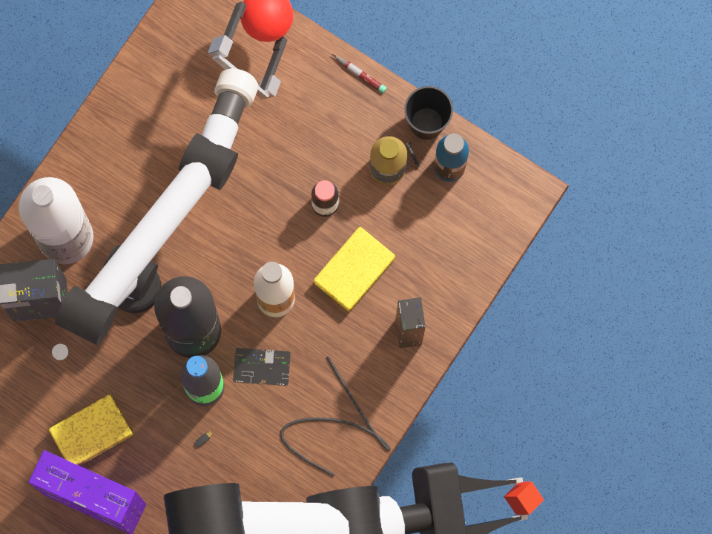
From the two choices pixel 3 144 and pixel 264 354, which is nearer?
pixel 264 354

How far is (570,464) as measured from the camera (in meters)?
4.510

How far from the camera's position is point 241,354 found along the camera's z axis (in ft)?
12.800

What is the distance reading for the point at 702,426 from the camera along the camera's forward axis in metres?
4.524

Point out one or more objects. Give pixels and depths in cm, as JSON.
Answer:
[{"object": "sponge", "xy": [91, 432], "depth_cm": 384.2}, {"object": "cup", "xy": [428, 111], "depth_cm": 397.1}]

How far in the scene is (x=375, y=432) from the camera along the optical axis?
3.877 metres

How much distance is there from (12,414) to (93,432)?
138 millimetres

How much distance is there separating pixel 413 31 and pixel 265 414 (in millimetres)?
1049

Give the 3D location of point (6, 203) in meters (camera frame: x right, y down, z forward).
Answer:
(-0.642, -0.116, 4.590)

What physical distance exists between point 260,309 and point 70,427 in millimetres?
347

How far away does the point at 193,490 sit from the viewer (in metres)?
3.329

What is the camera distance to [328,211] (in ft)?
12.819

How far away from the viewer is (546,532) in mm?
4487

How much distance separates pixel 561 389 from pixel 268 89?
3.256ft

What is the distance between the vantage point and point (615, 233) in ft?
15.051

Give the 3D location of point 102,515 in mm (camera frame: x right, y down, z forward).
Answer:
(-369, 361, 3644)

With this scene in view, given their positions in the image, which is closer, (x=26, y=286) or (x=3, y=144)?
(x=26, y=286)
